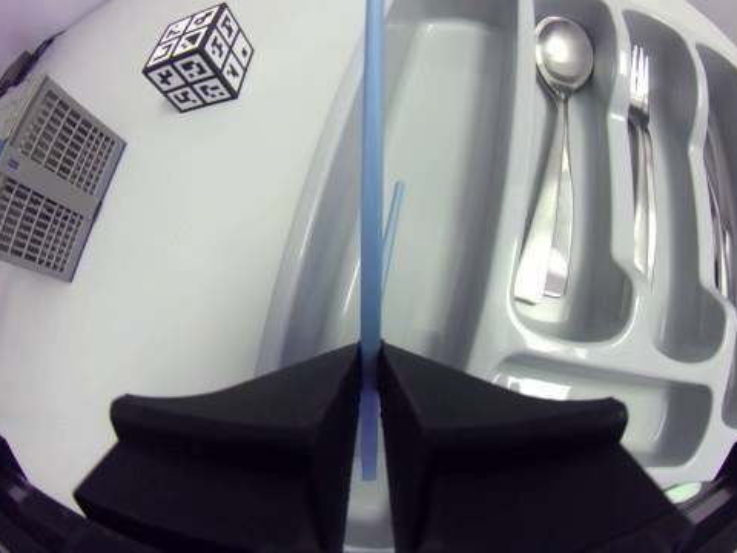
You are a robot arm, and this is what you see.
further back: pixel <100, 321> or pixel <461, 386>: pixel <100, 321>
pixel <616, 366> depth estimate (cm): 11
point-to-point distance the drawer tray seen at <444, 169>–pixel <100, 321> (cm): 27
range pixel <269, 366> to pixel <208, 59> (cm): 21
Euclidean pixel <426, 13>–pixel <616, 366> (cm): 26
